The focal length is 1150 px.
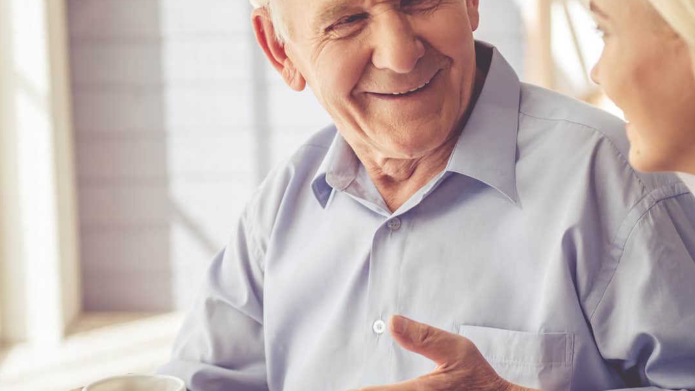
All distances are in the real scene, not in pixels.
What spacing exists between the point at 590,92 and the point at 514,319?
113 inches

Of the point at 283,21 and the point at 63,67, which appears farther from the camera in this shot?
the point at 63,67

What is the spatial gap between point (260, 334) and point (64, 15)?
2.84 metres

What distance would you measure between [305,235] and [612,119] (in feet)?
1.50

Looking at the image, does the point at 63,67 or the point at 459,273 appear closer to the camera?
the point at 459,273

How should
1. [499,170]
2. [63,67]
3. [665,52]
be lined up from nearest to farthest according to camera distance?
[665,52]
[499,170]
[63,67]

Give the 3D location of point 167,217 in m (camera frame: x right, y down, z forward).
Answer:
(-0.68, 0.08, 4.42)

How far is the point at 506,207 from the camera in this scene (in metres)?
1.48

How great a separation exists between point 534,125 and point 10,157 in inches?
111

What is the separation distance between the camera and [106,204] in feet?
14.5

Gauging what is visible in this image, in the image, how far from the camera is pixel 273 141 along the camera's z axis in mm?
4359

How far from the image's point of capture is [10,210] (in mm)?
4019

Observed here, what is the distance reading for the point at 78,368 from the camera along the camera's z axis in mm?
3821

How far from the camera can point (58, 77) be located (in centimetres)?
413

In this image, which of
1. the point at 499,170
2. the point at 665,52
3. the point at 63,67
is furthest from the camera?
the point at 63,67

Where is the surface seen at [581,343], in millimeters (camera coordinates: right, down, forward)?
(290, 184, 1406)

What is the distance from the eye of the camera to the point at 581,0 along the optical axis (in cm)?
412

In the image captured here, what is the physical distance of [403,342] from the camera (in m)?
1.10

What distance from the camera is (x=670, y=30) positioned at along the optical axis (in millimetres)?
1008

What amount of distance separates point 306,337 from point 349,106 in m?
0.33

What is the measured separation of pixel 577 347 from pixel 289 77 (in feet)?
2.03

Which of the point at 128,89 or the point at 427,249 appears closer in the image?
the point at 427,249

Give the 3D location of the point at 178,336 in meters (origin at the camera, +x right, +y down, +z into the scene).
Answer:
(-0.24, 0.20, 1.66)
